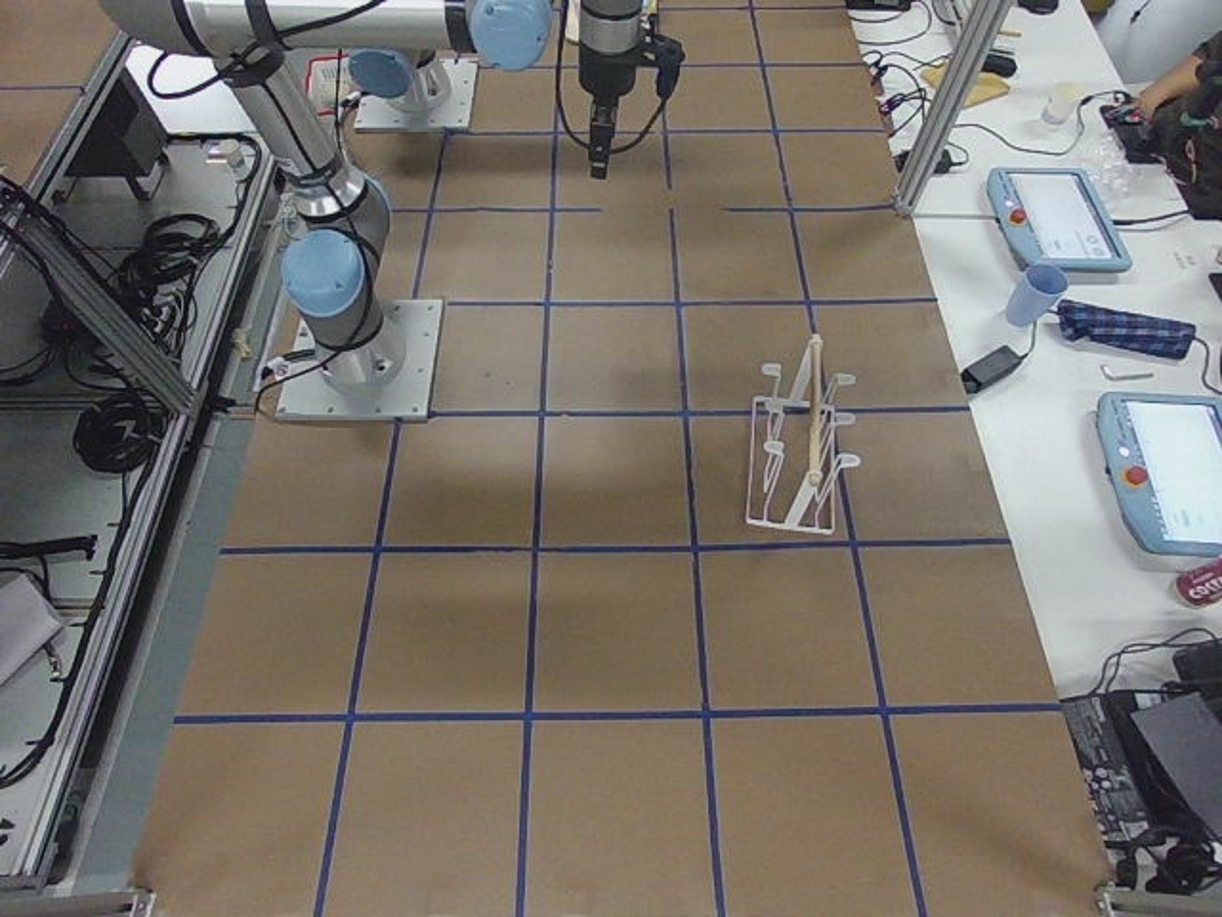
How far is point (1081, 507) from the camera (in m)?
1.18
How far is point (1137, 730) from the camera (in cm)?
91.0
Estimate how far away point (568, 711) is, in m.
0.95
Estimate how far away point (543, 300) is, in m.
1.30
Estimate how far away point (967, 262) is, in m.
1.45
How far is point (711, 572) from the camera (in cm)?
104.5
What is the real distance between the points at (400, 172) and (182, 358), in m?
1.02
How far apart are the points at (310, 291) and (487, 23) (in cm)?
49.7
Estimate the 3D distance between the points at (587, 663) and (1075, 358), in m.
1.08
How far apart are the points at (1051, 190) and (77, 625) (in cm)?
241.5
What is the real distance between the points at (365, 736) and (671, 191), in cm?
113.2
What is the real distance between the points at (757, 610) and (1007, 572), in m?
0.38
